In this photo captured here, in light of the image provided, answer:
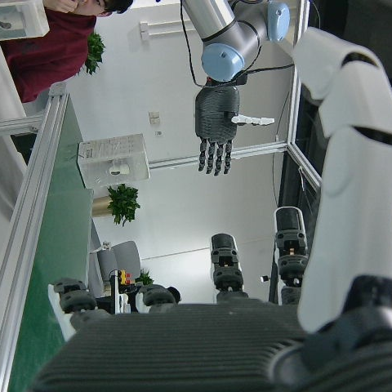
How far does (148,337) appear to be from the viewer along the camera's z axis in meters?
0.172

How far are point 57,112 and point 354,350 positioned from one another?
116.8 centimetres

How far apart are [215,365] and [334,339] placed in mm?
36

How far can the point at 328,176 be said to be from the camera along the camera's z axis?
19.7 centimetres

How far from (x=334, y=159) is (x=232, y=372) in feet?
0.401

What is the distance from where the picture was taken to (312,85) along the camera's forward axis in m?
0.259

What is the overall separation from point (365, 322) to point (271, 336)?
2.9cm

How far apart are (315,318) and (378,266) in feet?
0.086

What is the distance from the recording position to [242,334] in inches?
4.79

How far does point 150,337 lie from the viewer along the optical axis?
17.2 cm

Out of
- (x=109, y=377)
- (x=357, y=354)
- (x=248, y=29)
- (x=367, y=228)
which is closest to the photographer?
(x=357, y=354)

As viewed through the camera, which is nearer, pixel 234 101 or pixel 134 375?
pixel 134 375

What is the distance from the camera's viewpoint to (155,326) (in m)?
0.177

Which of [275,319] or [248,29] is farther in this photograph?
[248,29]

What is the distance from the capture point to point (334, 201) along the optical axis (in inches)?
5.51

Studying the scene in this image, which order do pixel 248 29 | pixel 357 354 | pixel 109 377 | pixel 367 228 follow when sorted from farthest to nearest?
pixel 248 29 > pixel 109 377 > pixel 367 228 > pixel 357 354

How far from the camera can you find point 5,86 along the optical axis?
4.412 ft

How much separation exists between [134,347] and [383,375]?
0.104m

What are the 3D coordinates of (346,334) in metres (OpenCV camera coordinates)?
(0.043, 0.040, 0.108)

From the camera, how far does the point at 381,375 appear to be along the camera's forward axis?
97 millimetres

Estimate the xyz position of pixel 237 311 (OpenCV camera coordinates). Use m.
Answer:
(0.015, 0.041, 0.134)

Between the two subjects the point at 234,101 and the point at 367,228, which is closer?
the point at 367,228

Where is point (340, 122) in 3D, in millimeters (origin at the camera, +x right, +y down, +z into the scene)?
(83, -42, 218)
